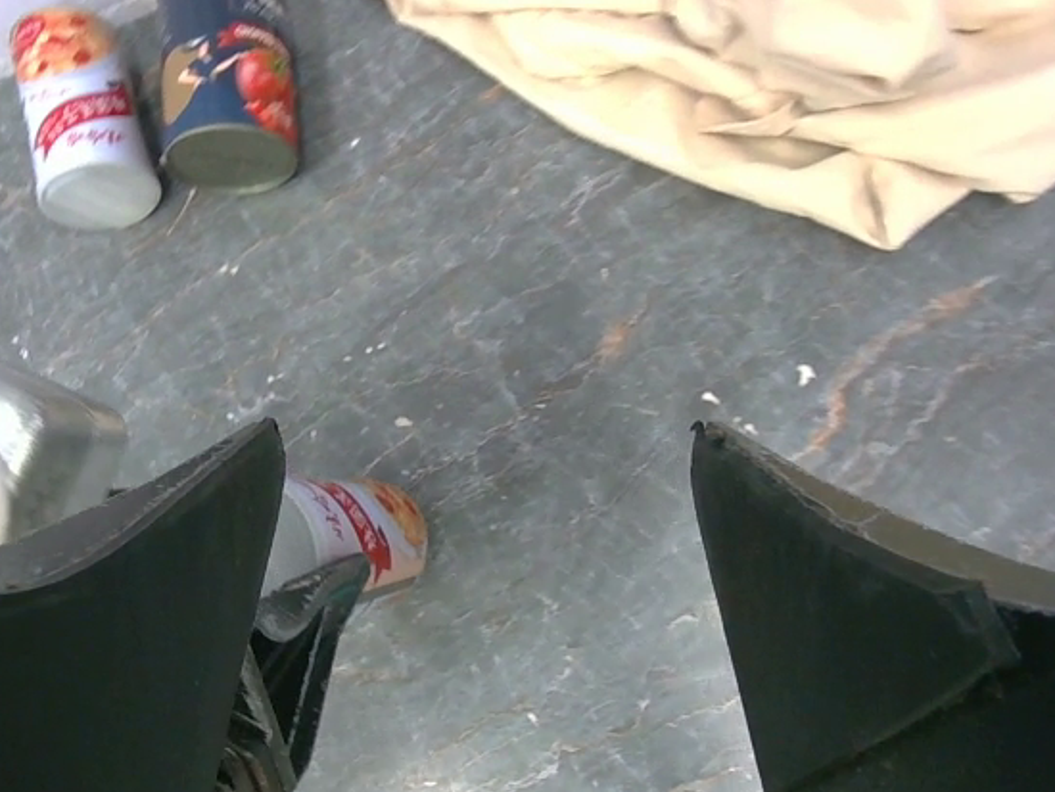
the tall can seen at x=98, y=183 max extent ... 0.134 m.
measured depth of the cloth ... 0.301 m.
